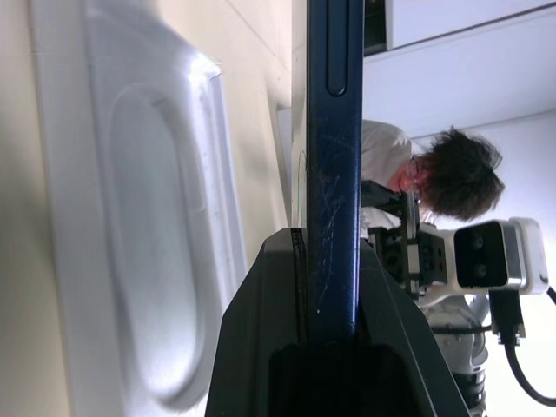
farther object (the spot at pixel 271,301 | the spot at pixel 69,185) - the spot at pixel 69,185
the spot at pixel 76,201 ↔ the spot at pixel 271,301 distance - 0.084 meters
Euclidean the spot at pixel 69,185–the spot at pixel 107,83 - 0.048 meters
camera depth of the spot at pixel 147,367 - 0.132 meters
